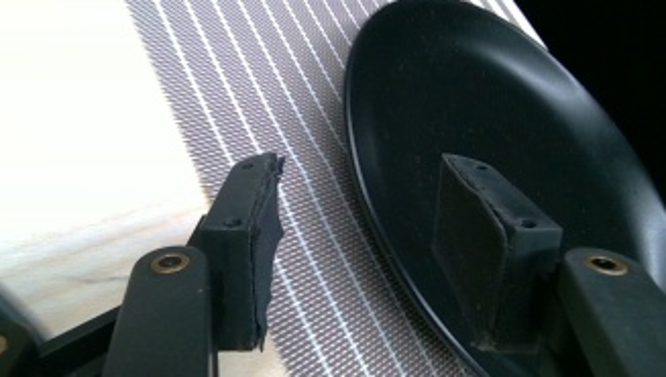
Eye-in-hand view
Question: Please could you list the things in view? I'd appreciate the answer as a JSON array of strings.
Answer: ["black plate or shallow dish", "striped woven placemat", "pale tabletop", "black gripper jaws"]

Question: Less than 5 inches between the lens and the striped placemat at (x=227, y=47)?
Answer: no

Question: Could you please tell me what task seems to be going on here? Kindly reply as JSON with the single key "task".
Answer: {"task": "A gripper with open jaws seems to be about to grasp something by its rim, or to have just let go of it."}

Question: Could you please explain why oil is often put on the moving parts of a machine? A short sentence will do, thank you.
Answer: Oil reduces friction, so the parts move smoothly and wear out more slowly.

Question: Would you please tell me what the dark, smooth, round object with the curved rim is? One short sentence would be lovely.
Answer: It looks like a black plate or shallow dish.

